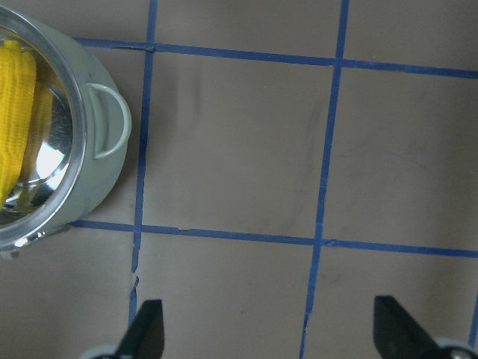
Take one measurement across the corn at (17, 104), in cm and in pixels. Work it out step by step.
Actual size ≈ 14.9 cm
Edge pixels: (17, 43), (17, 180)
Size in pixels = 180 - 43 = 137 px
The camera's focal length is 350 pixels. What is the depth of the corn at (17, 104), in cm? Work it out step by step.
Depth = focal length · actual size / size in pixels = 350 · 14.9 / 137 = 38.1 cm
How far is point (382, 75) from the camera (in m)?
0.441
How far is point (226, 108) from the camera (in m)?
0.446
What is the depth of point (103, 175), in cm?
37.1
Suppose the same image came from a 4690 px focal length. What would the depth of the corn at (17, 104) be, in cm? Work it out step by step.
Depth = focal length · actual size / size in pixels = 4690 · 14.9 / 137 = 510.1 cm
